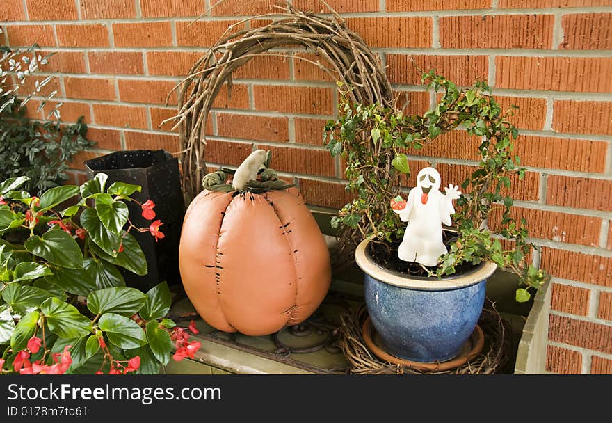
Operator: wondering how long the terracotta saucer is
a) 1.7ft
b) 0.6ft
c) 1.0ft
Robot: b) 0.6ft
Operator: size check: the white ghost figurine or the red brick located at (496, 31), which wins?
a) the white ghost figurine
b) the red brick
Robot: b) the red brick
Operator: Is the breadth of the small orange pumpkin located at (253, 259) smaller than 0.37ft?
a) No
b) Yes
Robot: a) No
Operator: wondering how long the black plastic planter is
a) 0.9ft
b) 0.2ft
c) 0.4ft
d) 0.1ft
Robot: a) 0.9ft
